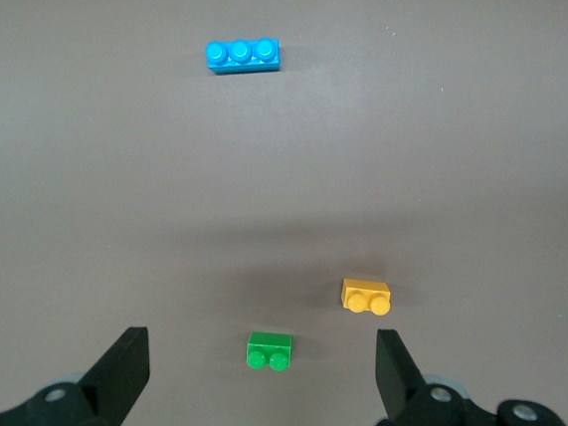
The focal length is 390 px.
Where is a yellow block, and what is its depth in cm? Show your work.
Pixel: (361, 296)
Edge pixels: (341, 294), (390, 299)
Size in the image = √((390 - 341)² + (299 - 294)²) = 49 px
Physical size ≈ 6.6 cm
Distance from the camera = focal length · physical size / size in the image = 390 · 6.6 / 49 = 52.5 cm
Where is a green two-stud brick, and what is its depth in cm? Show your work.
Pixel: (269, 348)
Edge pixels: (246, 349), (290, 353)
Size in the image = √((290 - 246)² + (353 - 349)²) = 44 px
Physical size ≈ 6.3 cm
Distance from the camera = focal length · physical size / size in the image = 390 · 6.3 / 44 = 55.8 cm
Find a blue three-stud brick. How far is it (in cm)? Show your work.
Pixel: (242, 55)
Edge pixels: (206, 58), (279, 53)
Size in the image = √((279 - 206)² + (58 - 53)²) = 73 px
Physical size ≈ 9.1 cm
Distance from the camera = focal length · physical size / size in the image = 390 · 9.1 / 73 = 48.6 cm
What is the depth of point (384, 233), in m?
0.56
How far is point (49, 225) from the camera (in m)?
0.57
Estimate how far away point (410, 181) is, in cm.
54.9
